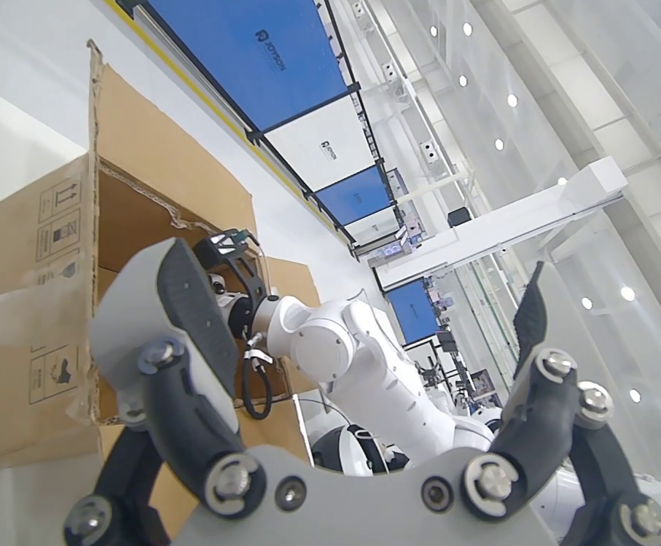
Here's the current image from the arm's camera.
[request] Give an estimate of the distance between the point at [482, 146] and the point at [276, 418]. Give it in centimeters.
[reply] 738.0cm
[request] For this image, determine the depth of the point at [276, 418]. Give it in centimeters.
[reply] 47.3cm
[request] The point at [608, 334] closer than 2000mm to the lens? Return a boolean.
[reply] false
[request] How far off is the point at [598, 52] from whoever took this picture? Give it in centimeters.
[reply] 416.7cm
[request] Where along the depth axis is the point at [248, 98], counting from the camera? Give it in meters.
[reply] 2.837m
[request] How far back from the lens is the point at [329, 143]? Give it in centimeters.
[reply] 356.8cm
